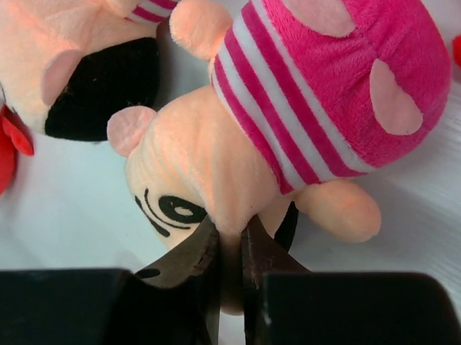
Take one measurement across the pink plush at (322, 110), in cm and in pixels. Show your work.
Physical size ≈ 13.8 cm
Opposite edges: (123, 110), (443, 110)
Apparent size = 443 - 123 = 320 px
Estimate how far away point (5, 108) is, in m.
0.331
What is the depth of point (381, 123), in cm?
10.5
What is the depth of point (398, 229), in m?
0.172
